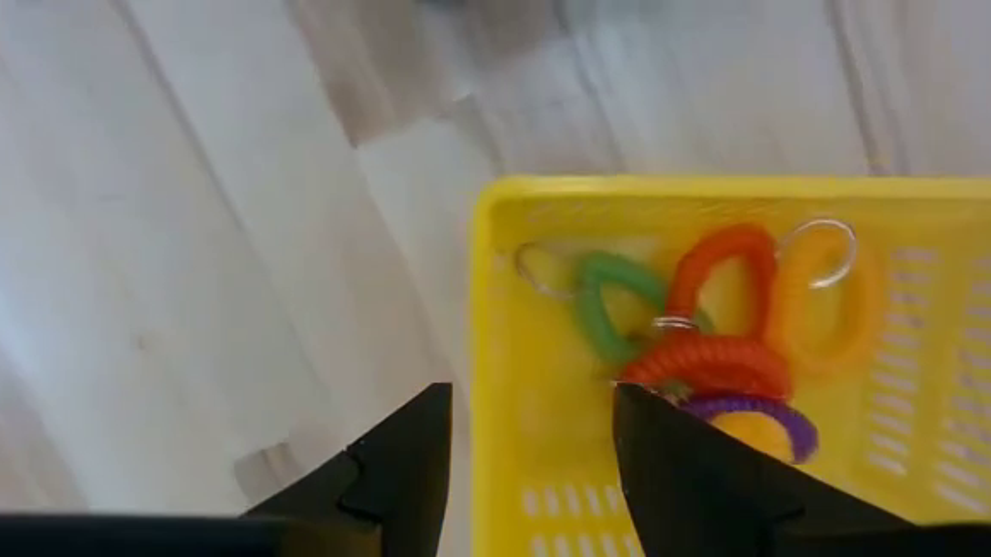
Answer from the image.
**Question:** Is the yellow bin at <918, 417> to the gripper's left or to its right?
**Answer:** Right.

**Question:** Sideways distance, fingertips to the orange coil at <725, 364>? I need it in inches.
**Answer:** My estimate is 2.4 inches to the right.

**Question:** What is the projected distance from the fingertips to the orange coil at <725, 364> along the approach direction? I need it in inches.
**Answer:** That'd be 2.1 inches.

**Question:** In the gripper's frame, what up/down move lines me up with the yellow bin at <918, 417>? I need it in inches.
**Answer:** You'd move 1.6 inches down.

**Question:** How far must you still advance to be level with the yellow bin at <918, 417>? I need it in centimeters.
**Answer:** The yellow bin at <918, 417> is 6.1 centimeters ahead.

